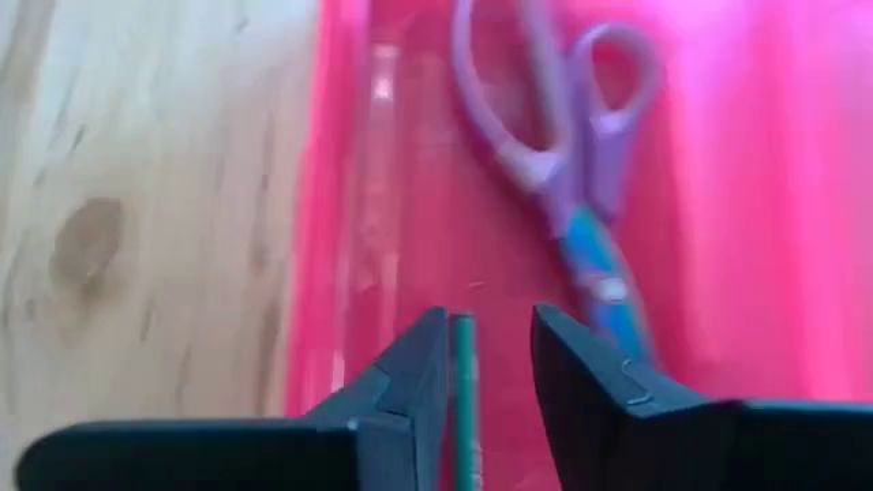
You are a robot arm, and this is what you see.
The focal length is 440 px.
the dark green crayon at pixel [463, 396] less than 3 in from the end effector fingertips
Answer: Yes.
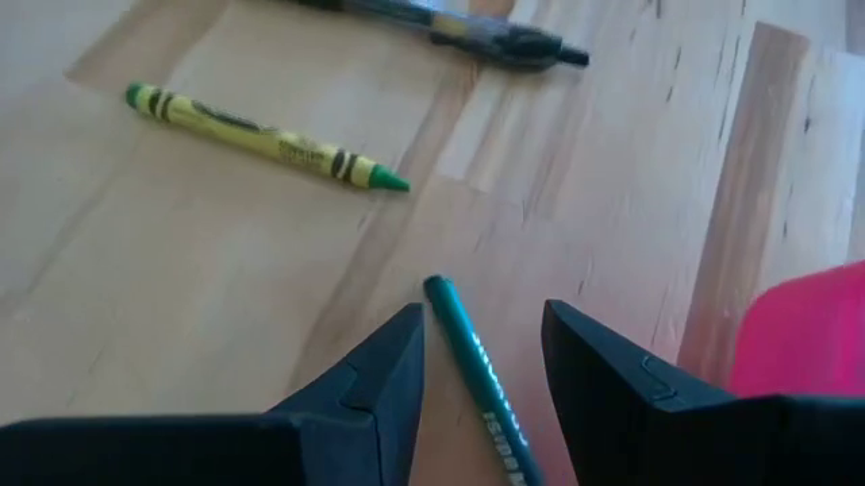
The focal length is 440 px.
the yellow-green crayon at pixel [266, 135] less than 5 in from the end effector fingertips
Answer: Yes.
